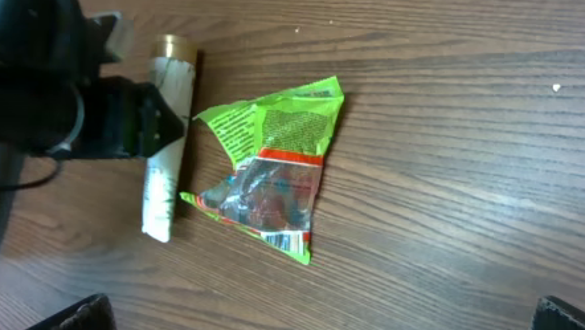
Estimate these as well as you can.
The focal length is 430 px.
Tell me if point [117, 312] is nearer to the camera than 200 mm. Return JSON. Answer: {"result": false}
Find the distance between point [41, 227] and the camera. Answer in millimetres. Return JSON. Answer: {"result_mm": 599}
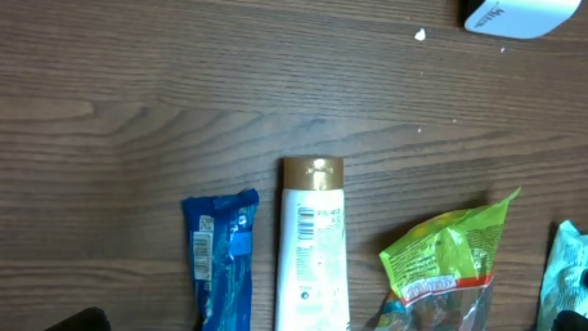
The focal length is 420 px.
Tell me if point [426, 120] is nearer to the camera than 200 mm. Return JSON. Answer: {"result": false}
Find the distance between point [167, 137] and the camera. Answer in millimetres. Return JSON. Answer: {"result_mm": 351}
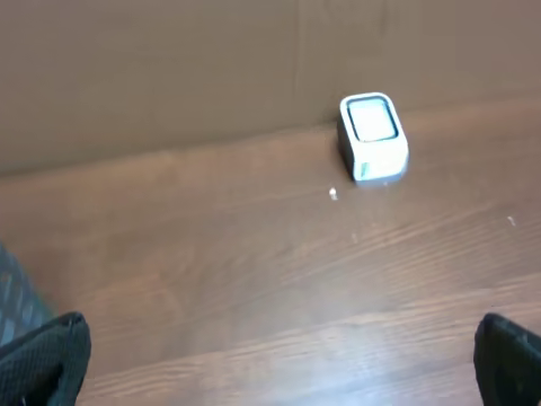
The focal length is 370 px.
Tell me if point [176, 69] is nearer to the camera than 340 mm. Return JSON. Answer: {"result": false}
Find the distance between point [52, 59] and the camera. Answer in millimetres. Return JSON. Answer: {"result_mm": 535}
